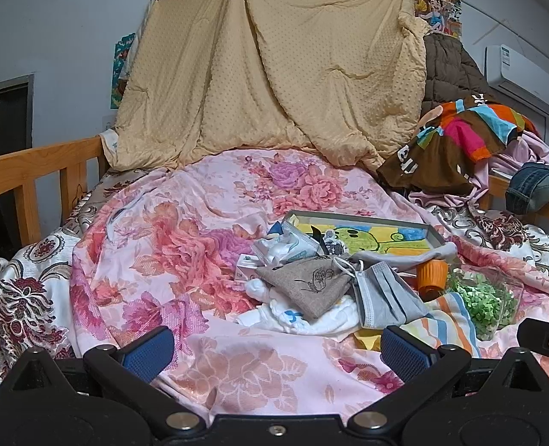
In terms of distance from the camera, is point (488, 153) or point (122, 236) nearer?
point (122, 236)

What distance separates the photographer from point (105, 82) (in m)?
1.276

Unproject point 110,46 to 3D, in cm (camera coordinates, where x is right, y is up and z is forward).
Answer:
(-78.4, 87.1, 122.8)

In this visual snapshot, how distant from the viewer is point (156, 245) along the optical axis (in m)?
0.419

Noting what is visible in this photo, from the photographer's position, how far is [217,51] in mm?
1138

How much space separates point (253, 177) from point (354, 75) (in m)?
0.713

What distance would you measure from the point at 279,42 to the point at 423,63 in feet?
1.951

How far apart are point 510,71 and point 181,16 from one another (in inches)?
72.38

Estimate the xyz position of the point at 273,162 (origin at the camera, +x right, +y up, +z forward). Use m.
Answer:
(-0.004, 0.194, 1.010)

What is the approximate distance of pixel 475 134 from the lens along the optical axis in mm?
812

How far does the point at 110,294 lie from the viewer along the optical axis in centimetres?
31.0

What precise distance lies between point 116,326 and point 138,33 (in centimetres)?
143.9

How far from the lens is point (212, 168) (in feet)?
3.108

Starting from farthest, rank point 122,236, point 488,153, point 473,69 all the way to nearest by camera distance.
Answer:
point 473,69, point 488,153, point 122,236

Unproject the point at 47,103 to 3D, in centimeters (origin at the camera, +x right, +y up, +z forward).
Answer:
(-114.1, 63.8, 123.9)

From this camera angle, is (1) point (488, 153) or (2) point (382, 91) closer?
(1) point (488, 153)

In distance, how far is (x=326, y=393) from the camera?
226 mm

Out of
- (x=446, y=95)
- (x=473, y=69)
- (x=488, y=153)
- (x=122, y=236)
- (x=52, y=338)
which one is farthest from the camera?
(x=473, y=69)

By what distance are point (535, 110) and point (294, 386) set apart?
248.0 centimetres

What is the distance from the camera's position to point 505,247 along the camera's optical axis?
566 millimetres

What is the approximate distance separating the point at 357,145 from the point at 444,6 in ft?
4.356

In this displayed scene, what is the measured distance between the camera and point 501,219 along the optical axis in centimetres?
65.4
